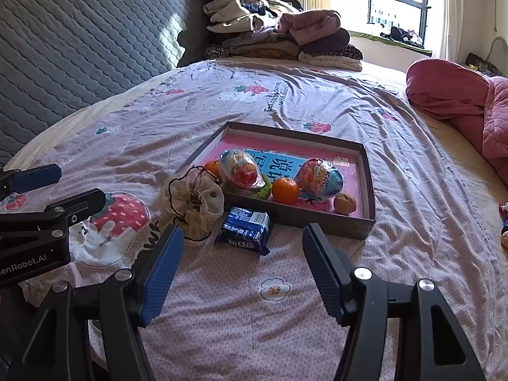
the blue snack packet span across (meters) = 0.059
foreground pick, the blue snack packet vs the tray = blue snack packet
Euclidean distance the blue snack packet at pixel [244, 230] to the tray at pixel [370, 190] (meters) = 0.206
